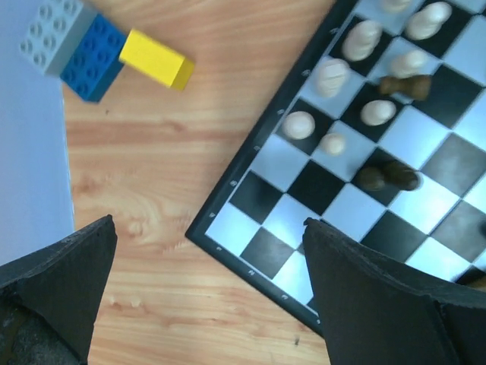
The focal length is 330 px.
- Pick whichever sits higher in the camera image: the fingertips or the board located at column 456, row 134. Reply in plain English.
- In the camera image, the board located at column 456, row 134 appears higher than the fingertips.
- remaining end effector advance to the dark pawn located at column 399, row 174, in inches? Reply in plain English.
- 2.2 inches ahead.
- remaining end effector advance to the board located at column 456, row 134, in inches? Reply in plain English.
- 3.1 inches ahead.
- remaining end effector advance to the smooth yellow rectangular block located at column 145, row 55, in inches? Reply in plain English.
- 6.0 inches ahead.
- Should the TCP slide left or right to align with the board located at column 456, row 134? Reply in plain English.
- Easy: right.
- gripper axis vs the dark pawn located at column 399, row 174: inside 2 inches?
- no
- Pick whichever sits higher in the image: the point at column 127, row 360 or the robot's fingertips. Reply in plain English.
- In the image, the robot's fingertips appear higher than the point at column 127, row 360.
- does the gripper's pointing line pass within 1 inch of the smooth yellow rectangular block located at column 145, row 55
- no
